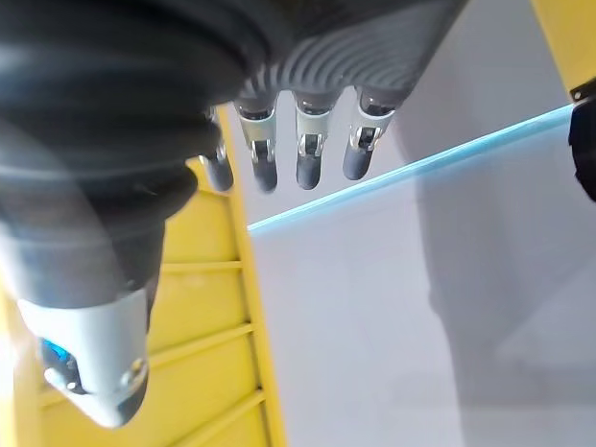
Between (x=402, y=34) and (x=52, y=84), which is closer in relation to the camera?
(x=52, y=84)

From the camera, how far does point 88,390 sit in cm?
15.3

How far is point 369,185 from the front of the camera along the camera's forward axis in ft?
2.851

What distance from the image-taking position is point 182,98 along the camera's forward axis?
6.5 cm

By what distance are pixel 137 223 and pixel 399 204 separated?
814 mm

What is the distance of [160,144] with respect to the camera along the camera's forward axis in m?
0.067

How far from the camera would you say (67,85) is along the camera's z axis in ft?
0.234

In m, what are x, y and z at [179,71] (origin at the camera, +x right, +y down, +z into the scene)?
(-0.025, -0.032, 0.061)

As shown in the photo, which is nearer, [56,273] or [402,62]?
[56,273]

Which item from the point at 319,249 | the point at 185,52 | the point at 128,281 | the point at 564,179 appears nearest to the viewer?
the point at 185,52

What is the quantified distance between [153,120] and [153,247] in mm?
47

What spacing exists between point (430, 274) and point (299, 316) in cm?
42.9

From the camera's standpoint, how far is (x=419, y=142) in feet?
2.622

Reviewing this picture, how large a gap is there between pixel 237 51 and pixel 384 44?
6.6cm

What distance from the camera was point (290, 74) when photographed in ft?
0.369

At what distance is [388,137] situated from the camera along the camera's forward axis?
0.846 metres

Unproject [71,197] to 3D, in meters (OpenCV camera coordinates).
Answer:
(-0.052, -0.006, 0.064)

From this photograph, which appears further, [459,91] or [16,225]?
[459,91]

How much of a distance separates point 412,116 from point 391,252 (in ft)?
1.242

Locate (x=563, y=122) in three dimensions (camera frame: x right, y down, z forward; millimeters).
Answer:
(576, -219, 647)

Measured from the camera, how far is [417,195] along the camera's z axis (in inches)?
31.30

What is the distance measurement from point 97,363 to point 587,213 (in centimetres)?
85.3

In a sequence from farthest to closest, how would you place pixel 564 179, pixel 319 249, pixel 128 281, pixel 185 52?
pixel 319 249 > pixel 564 179 > pixel 128 281 > pixel 185 52
